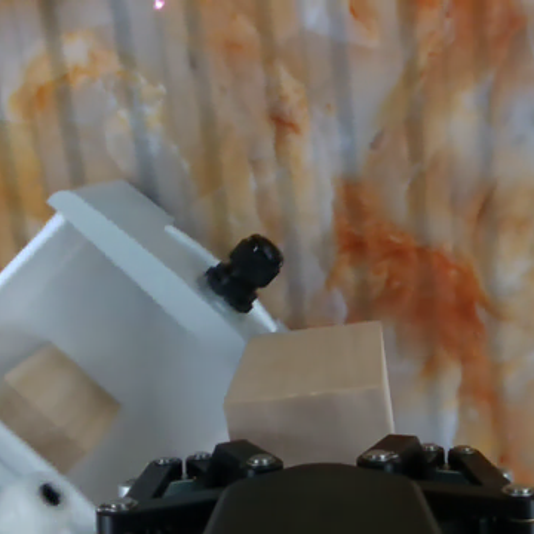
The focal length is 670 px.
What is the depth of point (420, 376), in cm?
42.6
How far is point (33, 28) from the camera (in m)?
0.38
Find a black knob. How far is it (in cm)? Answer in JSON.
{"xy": [241, 275], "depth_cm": 32.9}
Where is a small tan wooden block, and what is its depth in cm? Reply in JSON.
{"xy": [46, 401], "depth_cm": 36.5}
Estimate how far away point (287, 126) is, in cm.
39.3
